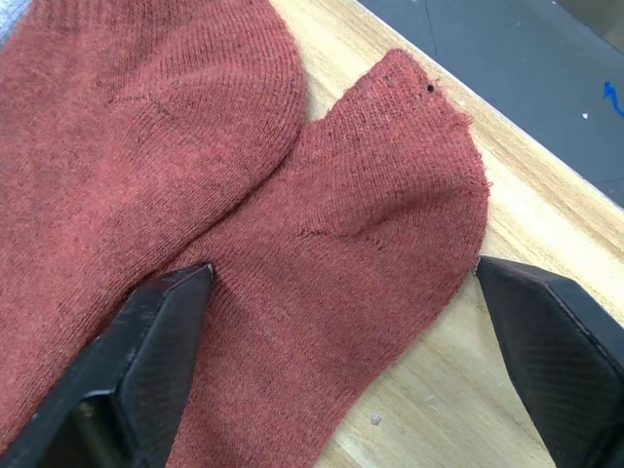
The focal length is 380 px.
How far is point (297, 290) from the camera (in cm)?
10.0
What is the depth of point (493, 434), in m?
0.10
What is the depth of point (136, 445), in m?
0.06
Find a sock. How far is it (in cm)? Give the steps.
Pixel: (345, 255)
Edge pixels: (237, 210), (392, 362)
Size in pixels = sqrt((392 - 237)^2 + (362 - 210)^2) = 217 px
Real size: about 5.7 cm
Distance = focal length * real size / size in pixels = 380 * 5.7 / 217 = 10.0 cm
